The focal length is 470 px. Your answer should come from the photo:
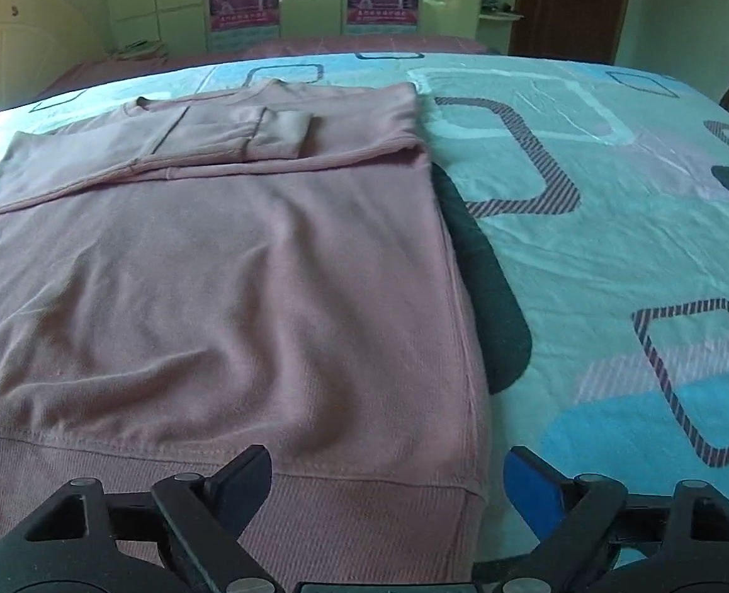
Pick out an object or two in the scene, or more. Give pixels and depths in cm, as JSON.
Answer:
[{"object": "pink sweatshirt", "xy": [187, 308], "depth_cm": 25.0}]

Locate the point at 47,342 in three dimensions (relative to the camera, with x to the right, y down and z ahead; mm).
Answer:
(-181, 21, 223)

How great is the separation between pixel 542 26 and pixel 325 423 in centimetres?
342.8

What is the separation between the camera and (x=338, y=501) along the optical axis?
0.168 metres

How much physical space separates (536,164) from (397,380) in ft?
0.903

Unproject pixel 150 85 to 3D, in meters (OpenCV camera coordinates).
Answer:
(-0.328, -0.328, 0.617)

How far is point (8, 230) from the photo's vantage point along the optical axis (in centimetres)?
33.3

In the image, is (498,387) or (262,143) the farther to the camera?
(262,143)

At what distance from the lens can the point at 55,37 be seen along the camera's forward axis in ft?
5.164

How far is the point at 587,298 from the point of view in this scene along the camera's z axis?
0.850ft

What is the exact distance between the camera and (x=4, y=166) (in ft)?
1.450

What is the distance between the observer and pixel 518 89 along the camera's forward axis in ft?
1.818

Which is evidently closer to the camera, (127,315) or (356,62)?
(127,315)

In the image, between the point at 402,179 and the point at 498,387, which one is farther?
the point at 402,179

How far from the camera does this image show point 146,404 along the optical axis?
19.9 centimetres

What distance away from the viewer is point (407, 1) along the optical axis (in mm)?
2244

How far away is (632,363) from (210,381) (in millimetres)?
218

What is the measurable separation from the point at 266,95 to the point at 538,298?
0.415 metres
